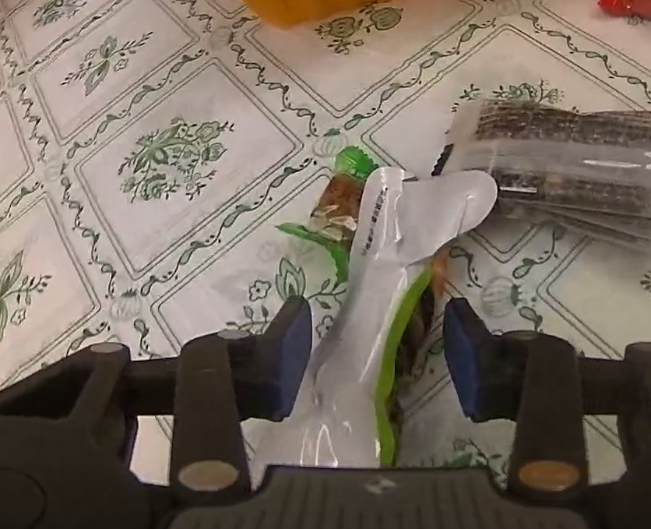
Give a pixel on a silver-and-green snack pouch, and its distance along the optical axis in millimetres.
Answer:
(376, 283), 165 mm
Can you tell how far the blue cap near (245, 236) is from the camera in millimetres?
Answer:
Not in frame
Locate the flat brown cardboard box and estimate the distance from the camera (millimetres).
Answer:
Can't see any flat brown cardboard box
Find the depth of point (228, 283). In millimetres, please.
Answer:
205
